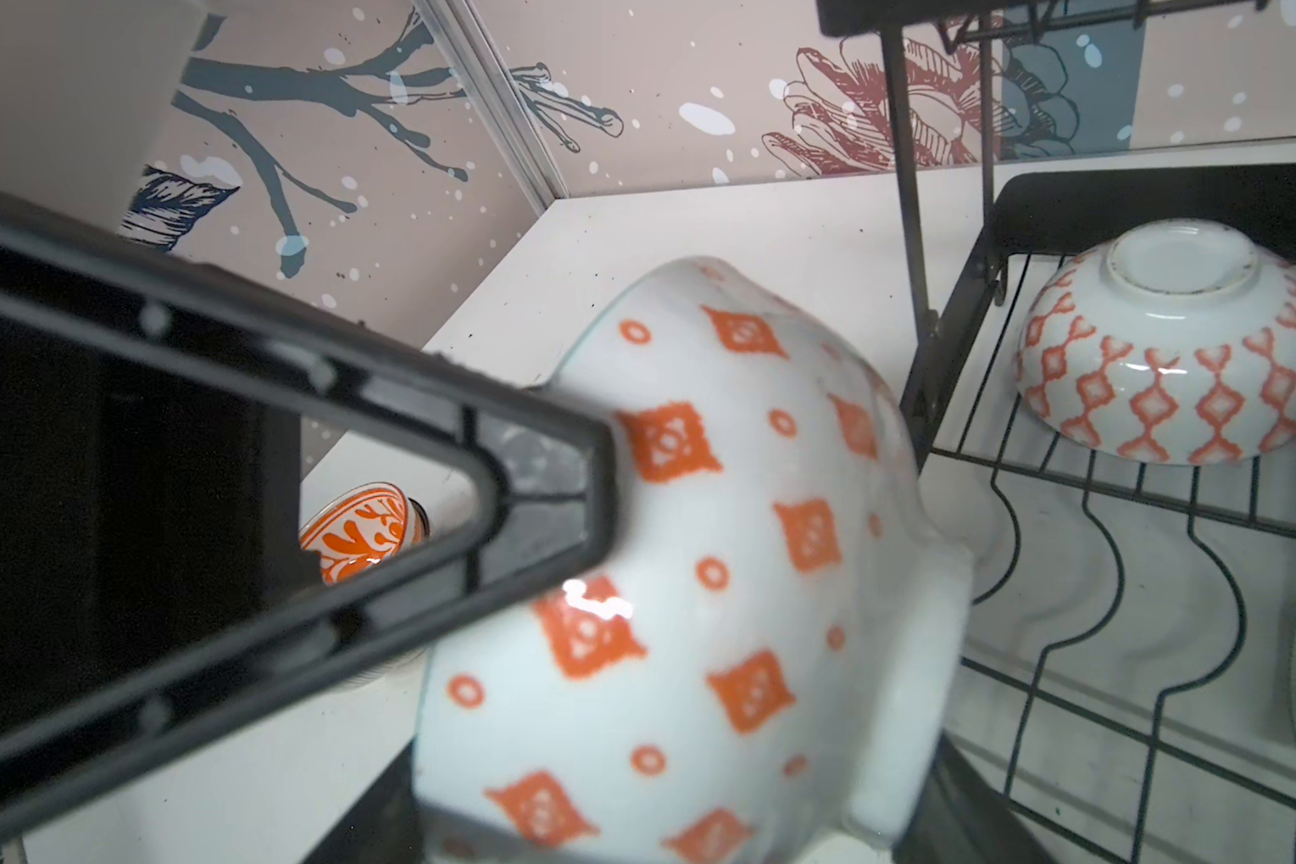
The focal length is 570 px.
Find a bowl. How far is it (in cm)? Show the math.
Position in the image: (1171, 347)
Endpoints: (1169, 464), (1176, 220)
Span in pixels = √((1176 - 1169)² + (464 - 220)²) = 244 px
Physical span ≈ 9.6 cm
Depth = focal length · physical span / span in pixels = 570 · 9.6 / 244 = 22.4 cm
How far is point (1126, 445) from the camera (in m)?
0.24
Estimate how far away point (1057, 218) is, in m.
0.33
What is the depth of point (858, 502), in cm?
7.8
